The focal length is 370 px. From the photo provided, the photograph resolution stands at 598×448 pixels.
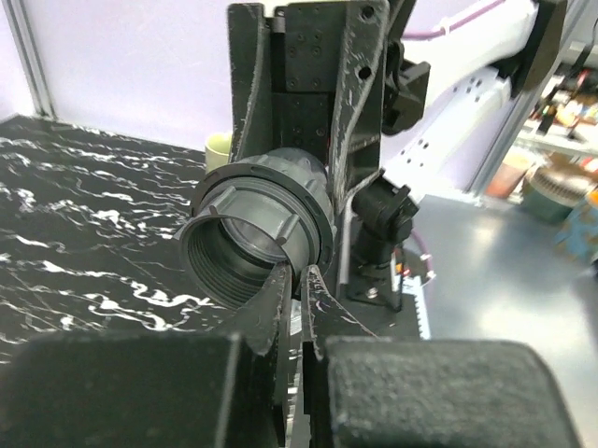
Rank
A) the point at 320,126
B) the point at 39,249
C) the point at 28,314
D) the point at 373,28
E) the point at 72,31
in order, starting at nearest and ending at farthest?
the point at 373,28 < the point at 320,126 < the point at 28,314 < the point at 39,249 < the point at 72,31

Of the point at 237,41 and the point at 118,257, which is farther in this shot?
the point at 118,257

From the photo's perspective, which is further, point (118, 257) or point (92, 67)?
point (92, 67)

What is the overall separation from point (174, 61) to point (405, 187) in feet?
1.827

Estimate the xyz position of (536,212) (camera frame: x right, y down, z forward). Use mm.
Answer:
(508, -32, 775)

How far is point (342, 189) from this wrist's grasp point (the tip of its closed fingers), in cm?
5.4

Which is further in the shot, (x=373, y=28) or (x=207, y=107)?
(x=207, y=107)

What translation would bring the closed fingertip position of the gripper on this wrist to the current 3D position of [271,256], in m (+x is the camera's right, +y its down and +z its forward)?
(-0.011, -0.006, 0.015)

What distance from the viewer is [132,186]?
659 millimetres

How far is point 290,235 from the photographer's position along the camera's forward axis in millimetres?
133

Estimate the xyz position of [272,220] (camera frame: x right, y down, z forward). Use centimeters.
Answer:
(-1.0, -0.2, 13.4)

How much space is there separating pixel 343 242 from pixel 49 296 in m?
0.424

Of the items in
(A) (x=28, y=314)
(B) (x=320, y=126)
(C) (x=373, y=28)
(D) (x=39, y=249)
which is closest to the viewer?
(C) (x=373, y=28)

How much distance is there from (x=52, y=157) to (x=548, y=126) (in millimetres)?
1372

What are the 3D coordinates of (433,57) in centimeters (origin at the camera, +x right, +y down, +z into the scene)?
(13.5, -17.3, 36.8)

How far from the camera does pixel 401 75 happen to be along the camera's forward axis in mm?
340

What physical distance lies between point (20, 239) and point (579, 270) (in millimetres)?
941

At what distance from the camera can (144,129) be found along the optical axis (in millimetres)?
827

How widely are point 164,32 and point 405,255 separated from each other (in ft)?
2.072

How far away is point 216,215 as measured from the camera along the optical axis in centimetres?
13.3

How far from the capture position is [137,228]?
1.896ft

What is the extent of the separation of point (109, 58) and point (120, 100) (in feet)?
0.290

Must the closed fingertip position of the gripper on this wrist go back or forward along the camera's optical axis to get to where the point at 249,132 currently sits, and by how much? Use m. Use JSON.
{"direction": "forward", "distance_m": 0.048}

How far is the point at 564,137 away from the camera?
1.176 m

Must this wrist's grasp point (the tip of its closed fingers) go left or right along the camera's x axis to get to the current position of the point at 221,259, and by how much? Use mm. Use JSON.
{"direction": "left", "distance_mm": 33}

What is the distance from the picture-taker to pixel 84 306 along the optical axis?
45.5 cm

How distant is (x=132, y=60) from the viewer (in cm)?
75.6
